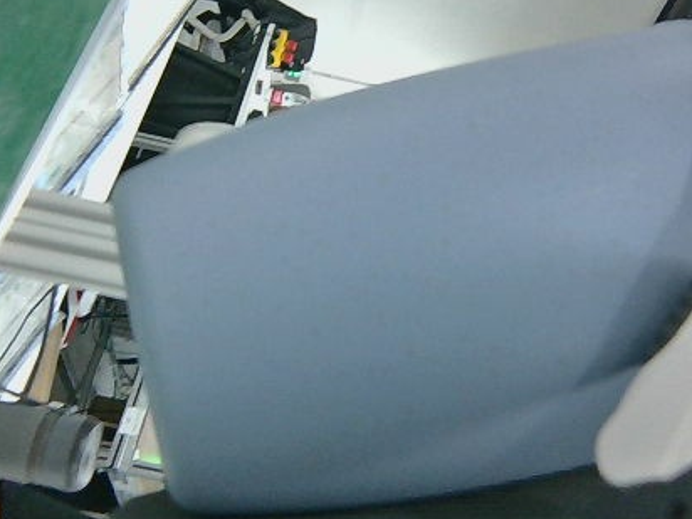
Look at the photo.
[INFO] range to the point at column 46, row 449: 76 centimetres.
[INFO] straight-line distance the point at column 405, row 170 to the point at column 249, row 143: 3 centimetres.
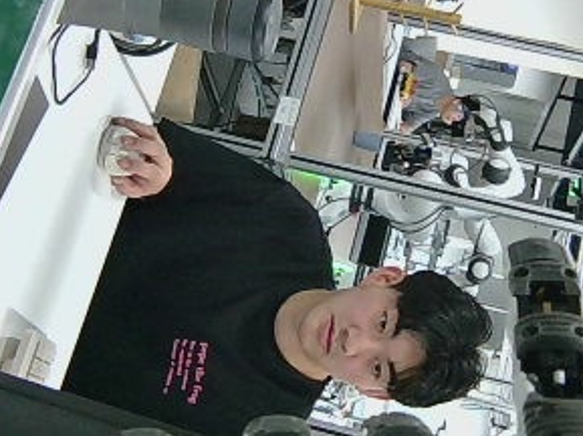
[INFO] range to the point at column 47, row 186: 103 centimetres.
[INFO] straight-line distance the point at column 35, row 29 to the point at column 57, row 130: 72 centimetres.
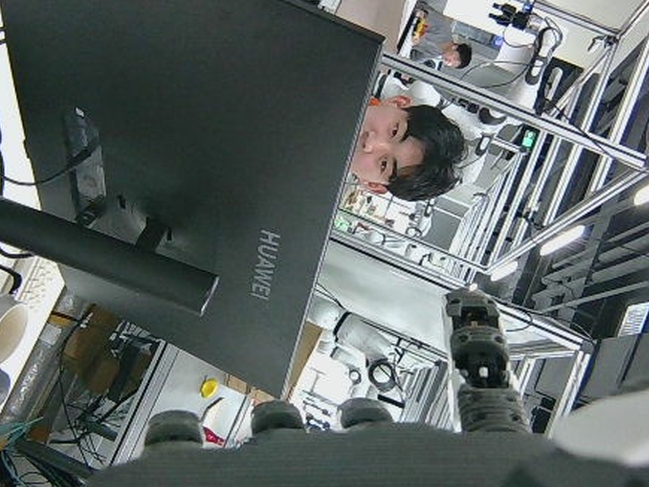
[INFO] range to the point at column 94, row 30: 54 centimetres.
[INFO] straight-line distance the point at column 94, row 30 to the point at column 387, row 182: 94 centimetres.
